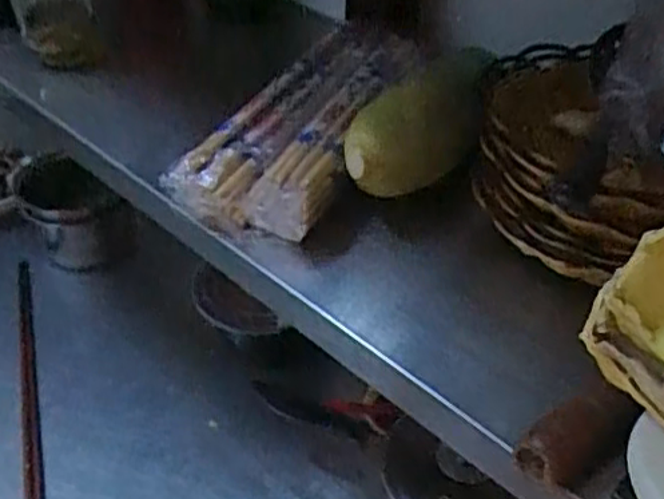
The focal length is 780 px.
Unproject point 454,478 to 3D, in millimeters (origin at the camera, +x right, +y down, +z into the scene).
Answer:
(118, 219, 732)

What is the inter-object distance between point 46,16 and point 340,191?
0.33 meters

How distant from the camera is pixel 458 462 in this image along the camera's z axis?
0.72m

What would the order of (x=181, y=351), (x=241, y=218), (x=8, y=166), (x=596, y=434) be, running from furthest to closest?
(x=8, y=166) > (x=181, y=351) > (x=241, y=218) > (x=596, y=434)

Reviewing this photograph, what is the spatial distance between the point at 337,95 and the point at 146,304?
1.765ft

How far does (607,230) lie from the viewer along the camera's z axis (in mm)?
418

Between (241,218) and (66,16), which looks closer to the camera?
(241,218)

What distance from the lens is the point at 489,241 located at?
19.92 inches

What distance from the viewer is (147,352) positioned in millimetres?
956

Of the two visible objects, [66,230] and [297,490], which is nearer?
[297,490]

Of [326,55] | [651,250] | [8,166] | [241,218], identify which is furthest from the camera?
[8,166]

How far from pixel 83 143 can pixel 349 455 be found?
426 mm

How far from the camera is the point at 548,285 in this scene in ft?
1.50

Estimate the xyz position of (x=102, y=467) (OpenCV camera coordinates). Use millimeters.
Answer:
(-254, 242, 855)

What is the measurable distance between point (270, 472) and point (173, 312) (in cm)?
24.8

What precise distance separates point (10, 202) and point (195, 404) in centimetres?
39.1

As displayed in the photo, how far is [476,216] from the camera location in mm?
514

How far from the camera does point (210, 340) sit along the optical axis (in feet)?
3.02

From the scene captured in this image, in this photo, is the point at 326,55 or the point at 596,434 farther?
the point at 326,55

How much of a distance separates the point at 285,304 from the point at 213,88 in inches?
17.85

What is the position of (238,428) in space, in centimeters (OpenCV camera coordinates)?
(-10.5, 20.1, 86.5)

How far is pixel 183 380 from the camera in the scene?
0.92 meters

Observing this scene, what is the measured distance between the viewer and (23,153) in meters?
1.13
